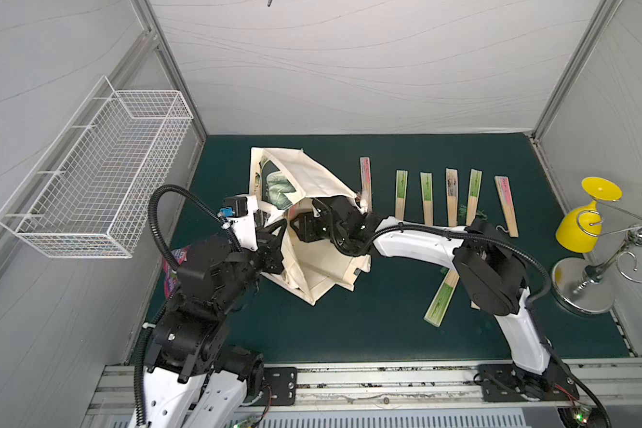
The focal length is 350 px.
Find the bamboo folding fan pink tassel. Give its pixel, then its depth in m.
(450, 175), 1.124 m
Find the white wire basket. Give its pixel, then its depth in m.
(139, 137), 0.793 m
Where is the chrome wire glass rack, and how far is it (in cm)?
(593, 292), 88.0 cm
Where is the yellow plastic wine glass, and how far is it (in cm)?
(579, 228), 68.7 cm
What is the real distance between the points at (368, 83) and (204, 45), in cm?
48.7
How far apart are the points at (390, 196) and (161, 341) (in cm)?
72.0
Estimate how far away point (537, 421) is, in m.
0.721
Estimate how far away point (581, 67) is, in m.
1.041
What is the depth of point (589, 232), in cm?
67.7
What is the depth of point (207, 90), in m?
1.122
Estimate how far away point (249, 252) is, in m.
0.581
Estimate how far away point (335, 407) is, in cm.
73.1
